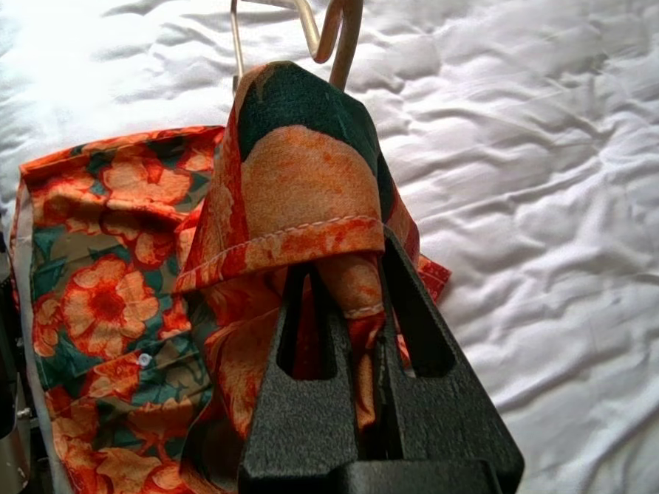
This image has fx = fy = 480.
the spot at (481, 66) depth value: 59.6 cm
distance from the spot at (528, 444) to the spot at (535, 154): 31.9 cm
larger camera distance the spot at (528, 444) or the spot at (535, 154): the spot at (535, 154)
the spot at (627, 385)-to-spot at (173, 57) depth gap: 8.1 cm
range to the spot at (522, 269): 52.4 cm
